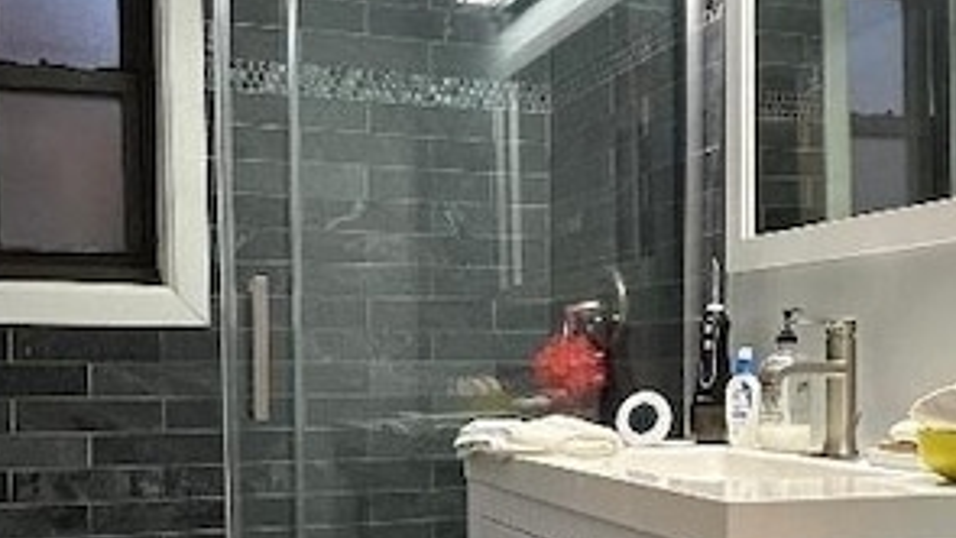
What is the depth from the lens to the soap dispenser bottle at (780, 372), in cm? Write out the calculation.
Edges: (790, 307), (773, 439)
Actual span across the line of sight ≈ 22.2 cm
Span in the image = sqrt((790 - 773)^2 + (439 - 307)^2) = 133 px
Focal length ≈ 1130 px
Distance = focal length * actual span / span in the image = 1130 * 22.2 / 133 = 188.6 cm
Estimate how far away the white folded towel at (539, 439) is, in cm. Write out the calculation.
Edges: (455, 438), (619, 439)
Actual span across the line of sight ≈ 26.3 cm
Span in the image = sqrt((619 - 455)^2 + (439 - 438)^2) = 164 px
Distance = focal length * actual span / span in the image = 1130 * 26.3 / 164 = 181.2 cm
